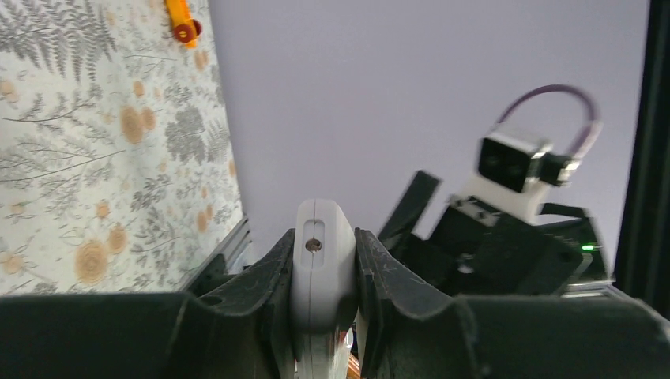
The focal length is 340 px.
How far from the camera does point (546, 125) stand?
79.0 cm

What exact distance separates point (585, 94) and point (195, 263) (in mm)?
896

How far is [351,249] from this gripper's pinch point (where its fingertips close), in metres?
0.039

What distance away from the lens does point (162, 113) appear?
19.13 inches

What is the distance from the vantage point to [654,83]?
1.970 m

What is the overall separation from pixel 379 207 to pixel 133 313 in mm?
819

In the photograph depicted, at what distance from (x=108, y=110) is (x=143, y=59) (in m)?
0.117

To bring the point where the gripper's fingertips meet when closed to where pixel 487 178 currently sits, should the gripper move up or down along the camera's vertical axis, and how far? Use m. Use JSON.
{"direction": "up", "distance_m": 0.030}

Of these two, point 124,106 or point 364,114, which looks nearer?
point 124,106

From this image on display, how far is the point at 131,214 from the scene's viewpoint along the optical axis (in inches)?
15.49

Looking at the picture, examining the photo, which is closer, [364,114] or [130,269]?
[130,269]

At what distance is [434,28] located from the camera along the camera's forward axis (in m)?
0.743

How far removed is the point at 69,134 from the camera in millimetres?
313

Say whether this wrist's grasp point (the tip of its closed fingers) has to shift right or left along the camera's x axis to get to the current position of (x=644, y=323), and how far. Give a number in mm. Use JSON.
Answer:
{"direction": "right", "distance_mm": 33}

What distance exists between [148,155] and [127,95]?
0.076m

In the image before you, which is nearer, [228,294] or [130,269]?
[228,294]

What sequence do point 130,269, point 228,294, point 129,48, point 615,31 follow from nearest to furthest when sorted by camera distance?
point 228,294 < point 130,269 < point 129,48 < point 615,31

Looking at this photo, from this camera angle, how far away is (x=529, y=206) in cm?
24.9

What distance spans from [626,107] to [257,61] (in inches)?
33.58

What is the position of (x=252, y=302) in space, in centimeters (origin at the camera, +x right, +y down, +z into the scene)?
(-1.8, 2.3, 7.2)

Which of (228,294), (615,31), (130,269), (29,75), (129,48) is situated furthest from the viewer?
(615,31)

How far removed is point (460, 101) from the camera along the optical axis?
2.559ft

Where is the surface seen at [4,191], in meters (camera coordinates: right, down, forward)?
(-0.245, -0.001, 0.248)

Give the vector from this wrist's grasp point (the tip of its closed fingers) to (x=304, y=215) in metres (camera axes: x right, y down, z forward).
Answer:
(-0.008, -0.011, -0.036)

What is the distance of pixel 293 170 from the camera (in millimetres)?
822

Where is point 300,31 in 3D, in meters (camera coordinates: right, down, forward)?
(-0.080, -0.357, 0.748)

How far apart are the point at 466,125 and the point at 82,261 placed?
2.482 ft
